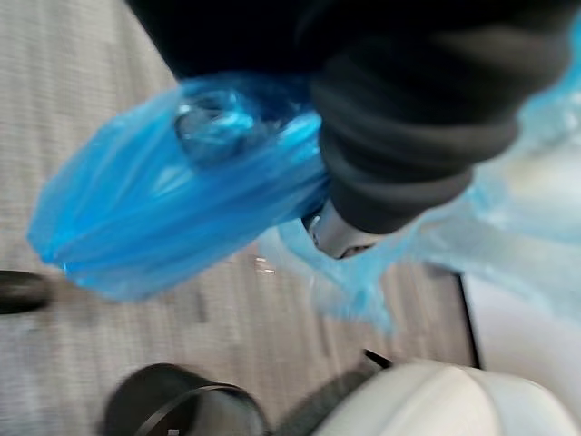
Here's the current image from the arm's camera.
Please tell me the depth of the spot at (335, 263) as seen from the camera. Measure in centimeters.
=> Roughly 12.4 centimeters
From the camera's viewpoint, is the spot at (365, 335) closer in than the spot at (426, 323)? (yes/no)
=> Yes
how far away is the spot at (365, 335) from the spot at (271, 159)
Measure in centimeters.
=> Roughly 104.5 centimeters
Find which of the spot at (271, 159) and the spot at (217, 310) lies farther from the camera.
=> The spot at (217, 310)
Quick one: depth of the spot at (168, 62) (centimeters)?
=> Roughly 6.9 centimeters
I want to know how far the spot at (129, 341) is from the camera. Measure in centimeters.
=> Roughly 51.9 centimeters
